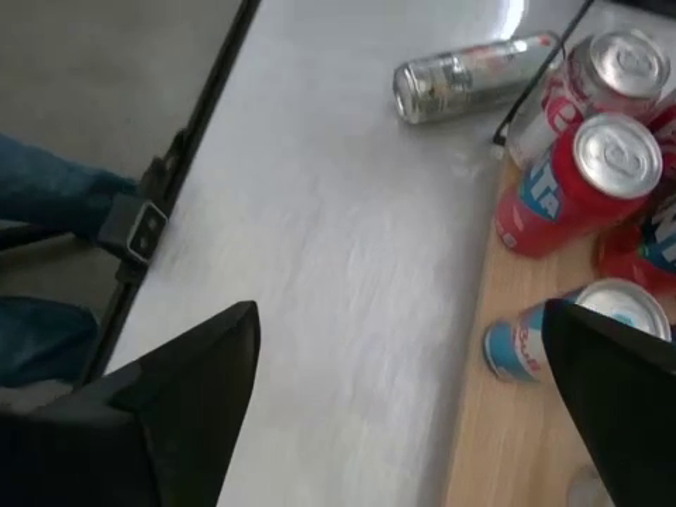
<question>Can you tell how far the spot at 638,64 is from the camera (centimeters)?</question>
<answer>Approximately 27.8 centimeters.</answer>
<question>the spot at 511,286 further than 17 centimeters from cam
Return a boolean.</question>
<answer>True</answer>
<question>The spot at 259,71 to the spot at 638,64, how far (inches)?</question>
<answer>Approximately 12.7 inches.</answer>
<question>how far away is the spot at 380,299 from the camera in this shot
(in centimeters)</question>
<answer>Approximately 39.4 centimeters.</answer>
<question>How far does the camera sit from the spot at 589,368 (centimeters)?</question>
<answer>Approximately 9.0 centimeters.</answer>
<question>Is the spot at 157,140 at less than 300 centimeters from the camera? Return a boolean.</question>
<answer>True</answer>
